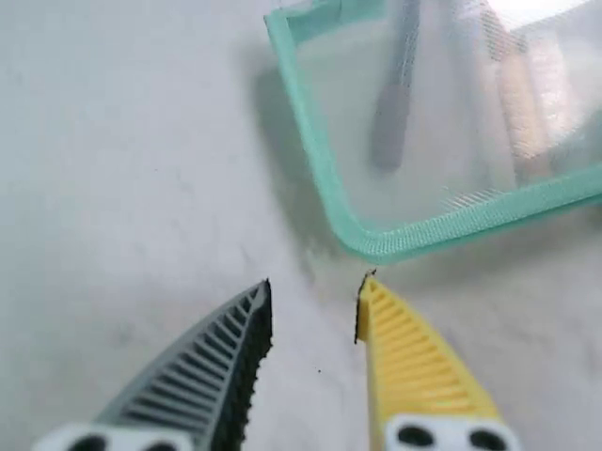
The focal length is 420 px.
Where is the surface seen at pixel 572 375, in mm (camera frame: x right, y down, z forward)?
(115, 63, 181)

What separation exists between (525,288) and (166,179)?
0.181 m

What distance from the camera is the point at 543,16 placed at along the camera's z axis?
222 mm

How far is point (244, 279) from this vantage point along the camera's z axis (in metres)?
0.204

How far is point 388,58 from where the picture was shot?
0.741ft

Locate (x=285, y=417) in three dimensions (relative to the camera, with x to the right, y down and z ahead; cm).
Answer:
(-0.7, 8.4, 18.7)

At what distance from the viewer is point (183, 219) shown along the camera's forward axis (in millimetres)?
215

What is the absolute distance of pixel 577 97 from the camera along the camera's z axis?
0.684ft

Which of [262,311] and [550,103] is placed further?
[550,103]

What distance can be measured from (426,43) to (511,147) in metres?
0.071

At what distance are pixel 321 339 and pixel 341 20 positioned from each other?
0.169 metres

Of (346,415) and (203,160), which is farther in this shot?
(203,160)

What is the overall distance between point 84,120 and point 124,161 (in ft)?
0.118

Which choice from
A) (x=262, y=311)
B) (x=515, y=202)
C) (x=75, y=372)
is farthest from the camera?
(x=75, y=372)

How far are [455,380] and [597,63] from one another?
203 millimetres

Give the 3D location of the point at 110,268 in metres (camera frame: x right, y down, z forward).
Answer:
(-0.096, 0.021, 0.213)

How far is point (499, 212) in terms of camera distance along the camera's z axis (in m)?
0.169

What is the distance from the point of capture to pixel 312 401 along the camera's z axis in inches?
7.39

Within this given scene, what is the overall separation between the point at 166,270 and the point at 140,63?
0.120 m

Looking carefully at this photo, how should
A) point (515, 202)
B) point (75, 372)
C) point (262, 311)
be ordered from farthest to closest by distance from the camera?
1. point (75, 372)
2. point (515, 202)
3. point (262, 311)

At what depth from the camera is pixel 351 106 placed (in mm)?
221

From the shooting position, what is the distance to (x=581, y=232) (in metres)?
0.194

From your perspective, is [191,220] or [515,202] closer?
[515,202]
